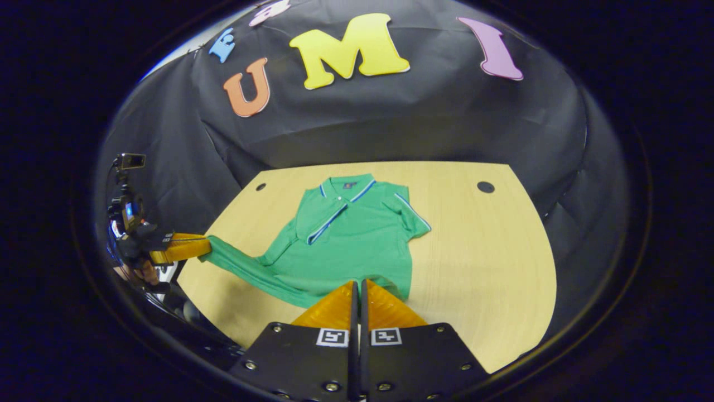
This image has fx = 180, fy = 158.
**Question:** How far from the camera would you say point (485,194) is?
A) 0.41 m
B) 0.17 m
C) 0.64 m
D) 0.27 m
**Answer:** A

**Question:** How far from the camera would you say point (468,232) is?
A) 0.53 m
B) 0.34 m
**Answer:** B

**Question:** How far from the camera would you say point (251,113) is?
A) 1.11 m
B) 0.58 m
**Answer:** B

**Question:** How far from the camera would you say point (318,333) is?
A) 0.06 m
B) 0.11 m
**Answer:** A

**Question:** How far from the camera would you say point (406,128) is?
A) 0.22 m
B) 0.50 m
C) 0.76 m
D) 0.33 m
**Answer:** B

**Question:** How far from the camera would you say point (289,125) is?
A) 2.01 m
B) 1.09 m
C) 0.32 m
D) 0.60 m
**Answer:** D

**Question:** Point (283,79) is how far from the camera?
A) 0.95 m
B) 0.45 m
C) 0.21 m
D) 0.10 m
**Answer:** B

